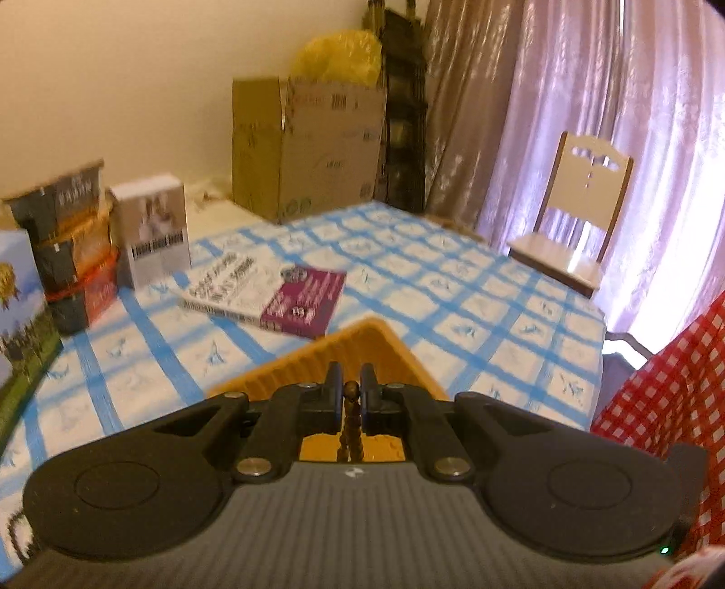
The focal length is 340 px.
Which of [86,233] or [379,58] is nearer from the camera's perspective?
[86,233]

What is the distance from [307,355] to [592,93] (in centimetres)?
162.7

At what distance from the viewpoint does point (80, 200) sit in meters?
0.373

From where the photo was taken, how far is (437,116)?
1677 millimetres

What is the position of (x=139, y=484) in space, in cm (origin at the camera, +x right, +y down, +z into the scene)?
(-4.1, 3.8, 4.6)

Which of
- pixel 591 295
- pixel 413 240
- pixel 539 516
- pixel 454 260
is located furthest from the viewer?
pixel 591 295

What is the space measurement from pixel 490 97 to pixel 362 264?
4.363 ft

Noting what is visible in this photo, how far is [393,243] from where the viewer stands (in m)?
0.846

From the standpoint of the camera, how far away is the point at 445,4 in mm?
1345

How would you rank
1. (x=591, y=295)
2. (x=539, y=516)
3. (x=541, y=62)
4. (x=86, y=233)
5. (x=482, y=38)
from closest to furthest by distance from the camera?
1. (x=539, y=516)
2. (x=86, y=233)
3. (x=591, y=295)
4. (x=541, y=62)
5. (x=482, y=38)

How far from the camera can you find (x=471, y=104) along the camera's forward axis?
4.907 feet

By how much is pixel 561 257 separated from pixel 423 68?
1.269m

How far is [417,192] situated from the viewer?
6.270 ft

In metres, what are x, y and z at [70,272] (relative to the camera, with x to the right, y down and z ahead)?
(-0.425, -0.022, 0.375)

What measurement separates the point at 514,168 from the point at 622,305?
88.0cm

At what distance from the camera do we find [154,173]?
96.4cm

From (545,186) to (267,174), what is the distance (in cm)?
127.3

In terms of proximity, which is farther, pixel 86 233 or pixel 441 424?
pixel 86 233

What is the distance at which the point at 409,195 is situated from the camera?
6.264 feet

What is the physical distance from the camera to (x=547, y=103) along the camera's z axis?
1.229m

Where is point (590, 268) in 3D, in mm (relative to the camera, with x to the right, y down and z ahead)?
(941, -70, 1105)

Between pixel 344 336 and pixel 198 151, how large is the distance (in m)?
1.040

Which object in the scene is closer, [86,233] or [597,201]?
[86,233]
